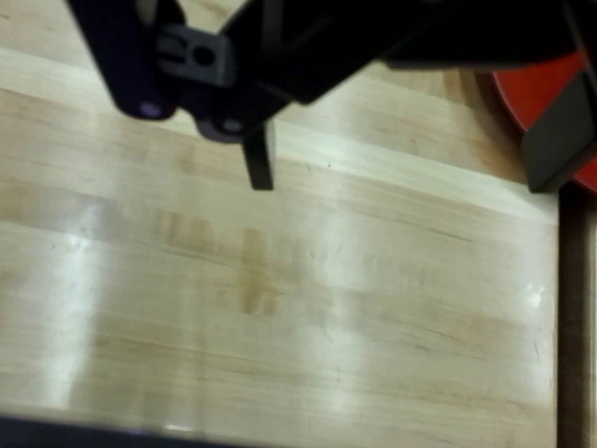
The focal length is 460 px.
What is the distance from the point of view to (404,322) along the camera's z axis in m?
0.25

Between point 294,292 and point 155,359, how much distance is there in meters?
0.07

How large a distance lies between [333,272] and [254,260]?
0.141 feet

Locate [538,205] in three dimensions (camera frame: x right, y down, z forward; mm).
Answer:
(151, -12, 287)

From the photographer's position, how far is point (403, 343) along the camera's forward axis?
243 millimetres

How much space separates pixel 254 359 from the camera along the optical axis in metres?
0.22

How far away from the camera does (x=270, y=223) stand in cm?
24.4

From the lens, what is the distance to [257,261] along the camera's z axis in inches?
9.33

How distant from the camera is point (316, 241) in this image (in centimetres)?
24.7

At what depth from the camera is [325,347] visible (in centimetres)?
23.3

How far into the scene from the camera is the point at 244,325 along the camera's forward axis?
0.23 m

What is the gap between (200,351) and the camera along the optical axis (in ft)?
0.72

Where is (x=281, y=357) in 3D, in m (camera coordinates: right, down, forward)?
(-0.009, 0.067, 0.227)

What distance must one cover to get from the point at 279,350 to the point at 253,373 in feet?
0.05

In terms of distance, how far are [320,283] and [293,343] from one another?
0.112 feet

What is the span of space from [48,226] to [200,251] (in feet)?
0.23

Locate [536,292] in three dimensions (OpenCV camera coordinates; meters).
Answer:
(0.142, 0.041, 0.270)
